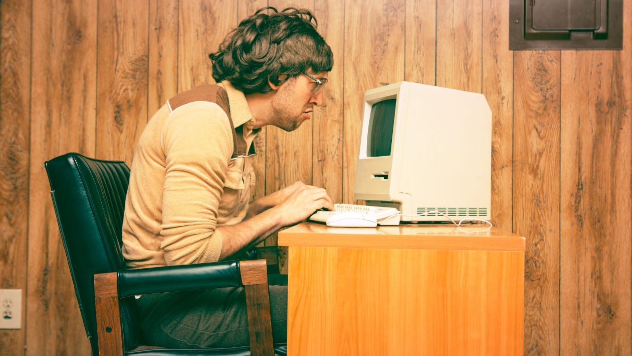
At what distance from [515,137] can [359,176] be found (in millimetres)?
908

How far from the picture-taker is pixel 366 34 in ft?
6.28

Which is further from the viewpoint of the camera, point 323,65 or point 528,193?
point 528,193

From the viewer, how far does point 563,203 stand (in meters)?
1.89

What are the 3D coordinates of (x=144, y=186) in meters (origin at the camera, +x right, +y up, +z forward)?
(-0.43, -0.02, 1.07)

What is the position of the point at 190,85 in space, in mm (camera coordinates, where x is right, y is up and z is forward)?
(-570, 422, 1948)

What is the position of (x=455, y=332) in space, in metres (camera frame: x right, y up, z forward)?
(0.28, -0.31, 0.87)

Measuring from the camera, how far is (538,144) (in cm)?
190

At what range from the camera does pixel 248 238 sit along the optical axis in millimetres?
1110

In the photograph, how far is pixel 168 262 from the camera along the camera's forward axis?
1017 mm

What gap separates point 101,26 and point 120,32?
92 mm

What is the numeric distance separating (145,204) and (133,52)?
1167 mm

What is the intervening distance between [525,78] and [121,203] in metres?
1.71

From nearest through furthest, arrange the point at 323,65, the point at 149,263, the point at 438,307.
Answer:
1. the point at 438,307
2. the point at 149,263
3. the point at 323,65

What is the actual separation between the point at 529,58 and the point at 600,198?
69 centimetres

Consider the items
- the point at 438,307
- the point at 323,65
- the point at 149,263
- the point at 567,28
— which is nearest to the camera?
the point at 438,307

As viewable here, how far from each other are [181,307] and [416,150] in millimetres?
746

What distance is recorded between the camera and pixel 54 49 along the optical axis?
1961 millimetres

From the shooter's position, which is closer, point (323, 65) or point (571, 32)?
point (323, 65)

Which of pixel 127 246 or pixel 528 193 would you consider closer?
pixel 127 246

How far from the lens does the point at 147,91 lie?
6.44 ft

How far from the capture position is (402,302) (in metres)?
0.88

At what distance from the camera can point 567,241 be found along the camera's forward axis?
1.88 metres
